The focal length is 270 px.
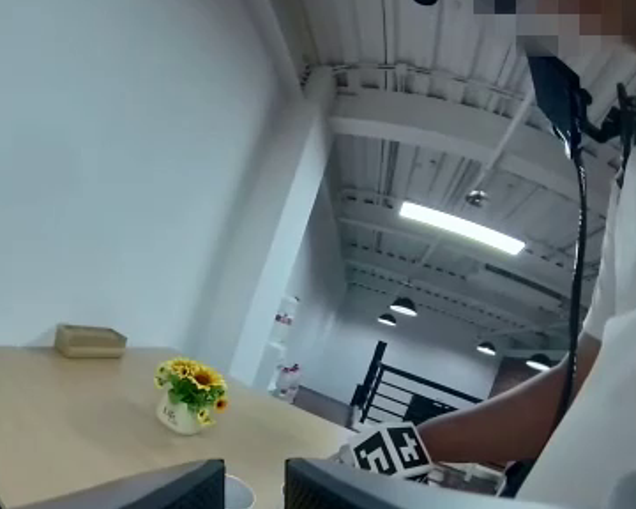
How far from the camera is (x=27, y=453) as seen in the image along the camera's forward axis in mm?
168

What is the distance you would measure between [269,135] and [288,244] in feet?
2.298

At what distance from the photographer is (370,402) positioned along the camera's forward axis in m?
3.063

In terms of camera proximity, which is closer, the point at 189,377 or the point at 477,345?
the point at 189,377

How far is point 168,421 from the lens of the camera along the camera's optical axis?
44.6cm

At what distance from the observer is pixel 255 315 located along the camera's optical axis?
149.1 centimetres

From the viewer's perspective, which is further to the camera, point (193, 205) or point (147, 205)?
point (193, 205)

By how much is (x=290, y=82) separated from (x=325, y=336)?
3.544 metres

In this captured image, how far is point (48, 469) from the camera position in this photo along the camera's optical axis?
170mm

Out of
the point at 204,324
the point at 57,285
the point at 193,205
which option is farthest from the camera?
the point at 204,324

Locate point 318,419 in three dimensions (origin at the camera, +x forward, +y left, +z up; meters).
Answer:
(0.896, -0.030, -0.617)

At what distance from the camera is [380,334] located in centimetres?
420.3

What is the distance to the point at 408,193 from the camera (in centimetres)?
303.4

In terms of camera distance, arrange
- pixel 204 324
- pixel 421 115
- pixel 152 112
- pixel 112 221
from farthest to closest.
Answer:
pixel 421 115 → pixel 204 324 → pixel 152 112 → pixel 112 221

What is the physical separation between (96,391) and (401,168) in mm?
2881

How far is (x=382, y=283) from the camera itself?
442.1cm

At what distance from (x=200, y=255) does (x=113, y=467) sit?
3.594 feet

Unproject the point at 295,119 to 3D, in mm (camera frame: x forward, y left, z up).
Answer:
(1712, 109, 870)

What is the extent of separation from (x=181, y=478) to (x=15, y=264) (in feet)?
2.748

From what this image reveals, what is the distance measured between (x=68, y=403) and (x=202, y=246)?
38.75 inches

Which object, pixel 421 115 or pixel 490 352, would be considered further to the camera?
pixel 490 352

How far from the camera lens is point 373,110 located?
6.202ft

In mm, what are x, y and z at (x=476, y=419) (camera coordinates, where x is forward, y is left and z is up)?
(301, -222, -199)
